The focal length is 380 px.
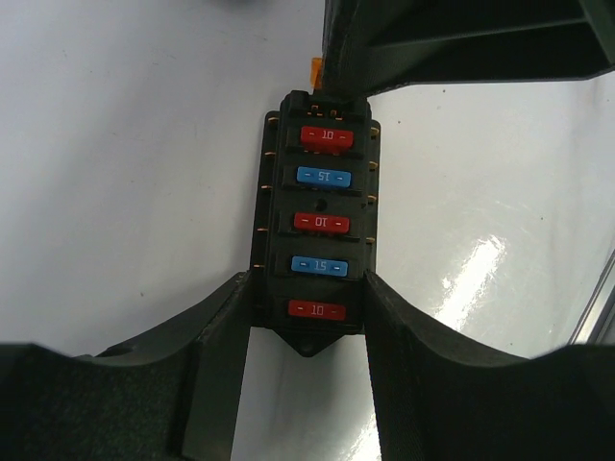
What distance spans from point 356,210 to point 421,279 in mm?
51

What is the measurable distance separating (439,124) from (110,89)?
15.4cm

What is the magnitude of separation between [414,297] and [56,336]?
14.9cm

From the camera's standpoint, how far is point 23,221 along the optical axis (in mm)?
156

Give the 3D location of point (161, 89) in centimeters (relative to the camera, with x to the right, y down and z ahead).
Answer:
(-6.7, -6.5, 17.1)

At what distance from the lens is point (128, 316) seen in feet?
0.501

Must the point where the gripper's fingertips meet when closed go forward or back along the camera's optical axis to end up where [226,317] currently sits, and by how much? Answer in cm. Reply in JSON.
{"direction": "back", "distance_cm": 4.7}

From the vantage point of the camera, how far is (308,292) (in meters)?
0.135

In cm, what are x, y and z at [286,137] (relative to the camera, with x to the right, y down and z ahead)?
(-0.8, -3.6, 14.5)

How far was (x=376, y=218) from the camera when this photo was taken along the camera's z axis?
0.488 feet

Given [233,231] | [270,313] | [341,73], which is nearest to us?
[341,73]

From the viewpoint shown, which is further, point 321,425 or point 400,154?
point 400,154

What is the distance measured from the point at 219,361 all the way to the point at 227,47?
147 mm

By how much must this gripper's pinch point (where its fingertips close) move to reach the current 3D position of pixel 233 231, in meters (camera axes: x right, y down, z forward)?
(-0.025, -0.018, 0.013)

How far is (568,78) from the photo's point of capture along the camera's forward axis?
89 mm

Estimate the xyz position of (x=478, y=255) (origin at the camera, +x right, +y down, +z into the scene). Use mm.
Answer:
(78, 11, 171)

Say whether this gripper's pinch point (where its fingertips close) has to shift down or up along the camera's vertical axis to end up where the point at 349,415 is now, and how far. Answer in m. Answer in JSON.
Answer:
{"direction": "down", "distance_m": 0.057}

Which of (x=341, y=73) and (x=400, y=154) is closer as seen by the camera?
(x=341, y=73)

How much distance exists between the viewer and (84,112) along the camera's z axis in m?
0.166

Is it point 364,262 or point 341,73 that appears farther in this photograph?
point 364,262

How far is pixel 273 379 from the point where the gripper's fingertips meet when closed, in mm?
43

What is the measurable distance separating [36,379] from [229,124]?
0.148 meters

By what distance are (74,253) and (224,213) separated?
0.209ft

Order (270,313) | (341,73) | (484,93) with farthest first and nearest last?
(484,93) → (270,313) → (341,73)

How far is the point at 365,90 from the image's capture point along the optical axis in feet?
0.388

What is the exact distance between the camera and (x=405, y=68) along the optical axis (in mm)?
109

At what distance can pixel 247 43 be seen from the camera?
0.587 feet
